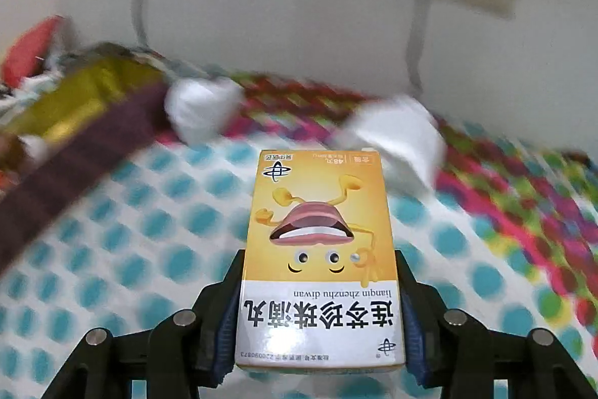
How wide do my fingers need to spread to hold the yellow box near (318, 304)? About 4.9 cm across.
